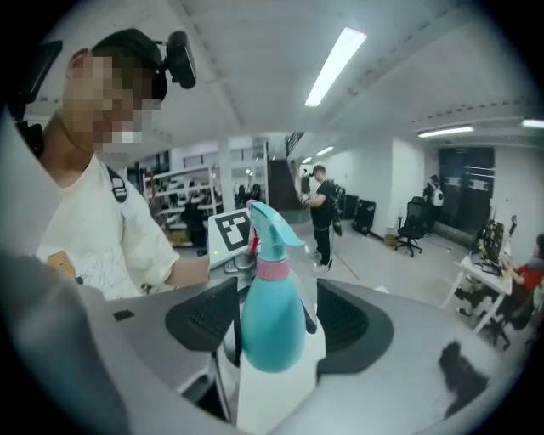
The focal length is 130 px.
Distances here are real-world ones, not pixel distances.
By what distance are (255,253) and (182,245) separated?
3569 millimetres

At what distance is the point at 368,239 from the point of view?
2.875 m

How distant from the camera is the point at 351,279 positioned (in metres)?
1.717

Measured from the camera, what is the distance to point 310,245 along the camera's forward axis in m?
2.854

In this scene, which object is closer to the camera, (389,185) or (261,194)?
(389,185)

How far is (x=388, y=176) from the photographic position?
7.969 feet

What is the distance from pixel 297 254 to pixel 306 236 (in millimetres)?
834

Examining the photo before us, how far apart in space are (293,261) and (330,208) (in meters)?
1.218

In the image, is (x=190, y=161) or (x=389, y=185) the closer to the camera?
(x=389, y=185)

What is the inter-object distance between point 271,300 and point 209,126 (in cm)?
374.3

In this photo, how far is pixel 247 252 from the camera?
17.2 centimetres

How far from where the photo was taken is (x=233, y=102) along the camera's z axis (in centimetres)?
192.3

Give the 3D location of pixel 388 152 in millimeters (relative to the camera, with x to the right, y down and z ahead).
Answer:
(2721, -1593, 2287)

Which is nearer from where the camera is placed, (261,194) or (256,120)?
(256,120)

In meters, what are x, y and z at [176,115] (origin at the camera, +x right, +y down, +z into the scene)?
(-2.029, -2.109, 1.812)

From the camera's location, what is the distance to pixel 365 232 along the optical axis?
3.146 metres

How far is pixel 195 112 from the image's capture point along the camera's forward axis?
6.249 feet
